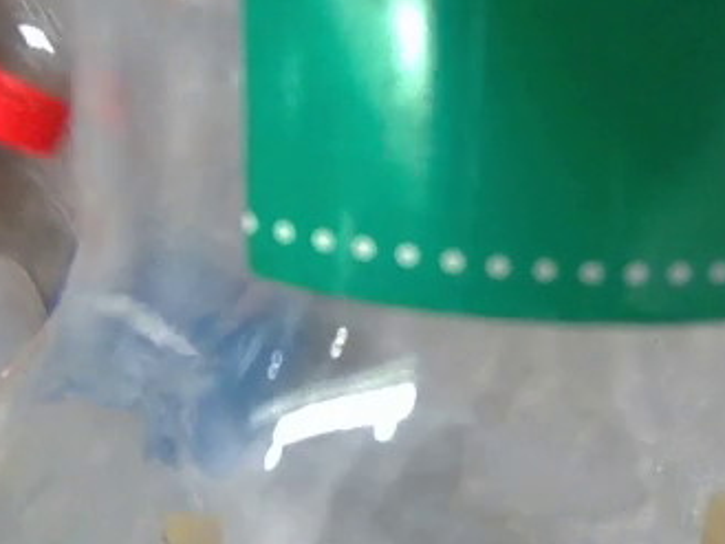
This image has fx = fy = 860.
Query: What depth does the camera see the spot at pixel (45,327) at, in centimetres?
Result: 25.5 centimetres.
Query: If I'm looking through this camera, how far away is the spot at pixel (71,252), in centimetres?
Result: 28.2 centimetres.
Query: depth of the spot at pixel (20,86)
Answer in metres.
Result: 0.243 metres.
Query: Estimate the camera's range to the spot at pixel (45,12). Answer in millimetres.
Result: 284 millimetres.
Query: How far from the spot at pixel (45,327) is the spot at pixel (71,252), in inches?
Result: 1.3 inches.
